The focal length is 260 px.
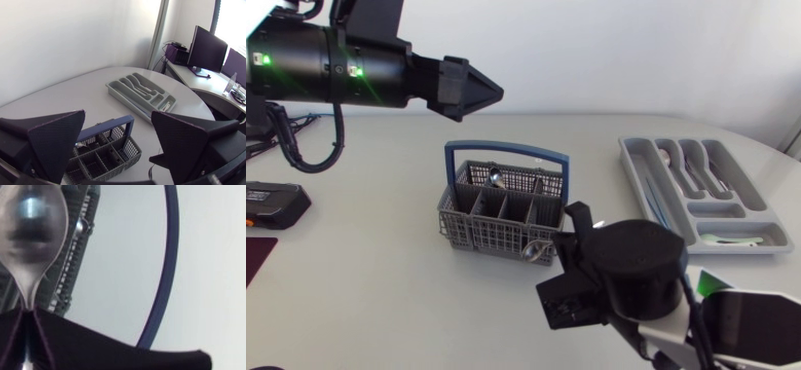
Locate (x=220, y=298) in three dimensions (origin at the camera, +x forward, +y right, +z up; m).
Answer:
(0.776, 0.310, -0.069)

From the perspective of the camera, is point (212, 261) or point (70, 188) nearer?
point (70, 188)

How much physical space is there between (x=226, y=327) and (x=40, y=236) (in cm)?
78.3

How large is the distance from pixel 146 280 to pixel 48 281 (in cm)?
56.9

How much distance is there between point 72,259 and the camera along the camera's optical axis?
0.31m

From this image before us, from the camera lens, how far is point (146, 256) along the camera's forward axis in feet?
2.59

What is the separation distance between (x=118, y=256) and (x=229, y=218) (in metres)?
0.40

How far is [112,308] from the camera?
2.510ft

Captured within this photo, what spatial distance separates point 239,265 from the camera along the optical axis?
2.597ft

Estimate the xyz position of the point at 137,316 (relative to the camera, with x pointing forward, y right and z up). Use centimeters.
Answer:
(76.4, 4.7, -11.3)

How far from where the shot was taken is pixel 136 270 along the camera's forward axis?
782 mm

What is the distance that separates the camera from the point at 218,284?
0.78 metres

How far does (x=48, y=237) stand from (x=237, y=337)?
31.75 inches

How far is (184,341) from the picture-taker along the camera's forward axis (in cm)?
75.8

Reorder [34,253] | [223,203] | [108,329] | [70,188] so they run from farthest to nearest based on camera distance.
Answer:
[223,203] → [108,329] → [70,188] → [34,253]

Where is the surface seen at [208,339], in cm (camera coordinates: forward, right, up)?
(76.0, 27.4, -18.8)

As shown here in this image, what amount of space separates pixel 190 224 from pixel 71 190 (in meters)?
0.61

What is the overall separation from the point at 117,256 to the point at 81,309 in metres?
0.19

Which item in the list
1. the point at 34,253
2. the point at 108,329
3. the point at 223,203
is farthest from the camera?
the point at 223,203

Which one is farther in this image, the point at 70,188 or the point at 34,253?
the point at 70,188

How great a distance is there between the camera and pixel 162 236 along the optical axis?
798mm

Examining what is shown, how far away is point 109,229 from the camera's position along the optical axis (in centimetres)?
79.6
